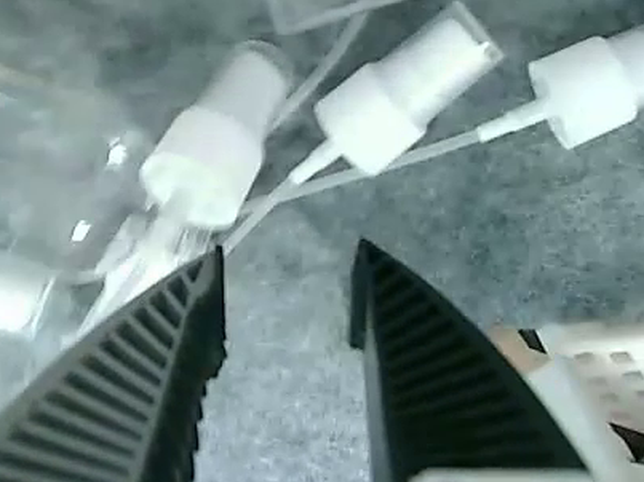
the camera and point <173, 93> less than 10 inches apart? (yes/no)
yes
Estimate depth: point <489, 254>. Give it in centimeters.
21.1 centimeters, roughly.
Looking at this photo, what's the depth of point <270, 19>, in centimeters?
Maybe 18.2 centimeters.
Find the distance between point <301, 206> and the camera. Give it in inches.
It's about 8.0 inches away.
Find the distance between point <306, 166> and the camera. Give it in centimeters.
Maybe 19.1 centimeters.
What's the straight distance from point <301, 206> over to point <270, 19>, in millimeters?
It's about 53 millimeters.
